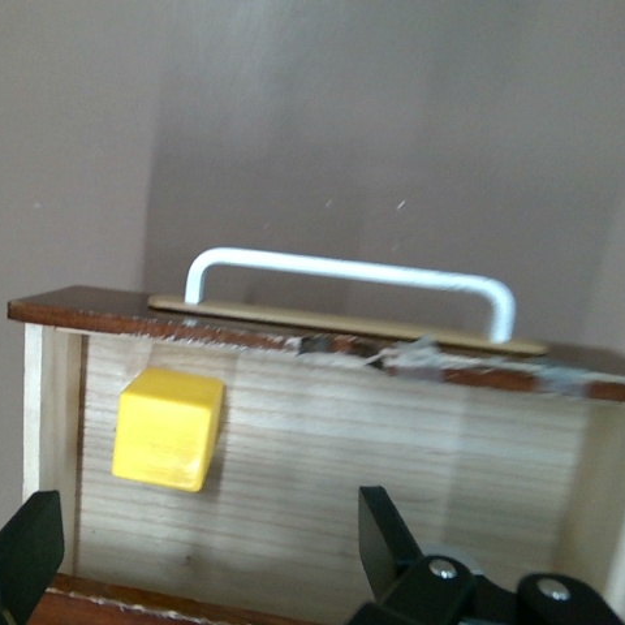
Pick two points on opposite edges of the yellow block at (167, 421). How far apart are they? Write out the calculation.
Real span: about 6.4 cm
Edge pixels: (156, 484), (176, 371)
Span in the image = sqrt((176 - 156)^2 + (484 - 371)^2) = 115 px
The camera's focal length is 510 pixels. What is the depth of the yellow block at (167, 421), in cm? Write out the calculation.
Distance from the camera = focal length * real span / span in the image = 510 * 6.4 / 115 = 28.4 cm
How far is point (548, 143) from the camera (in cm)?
36.1
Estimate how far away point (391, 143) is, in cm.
37.2
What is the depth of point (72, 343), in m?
0.29
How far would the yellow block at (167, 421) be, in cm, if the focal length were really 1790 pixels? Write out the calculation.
Distance from the camera = focal length * real span / span in the image = 1790 * 6.4 / 115 = 99.6 cm
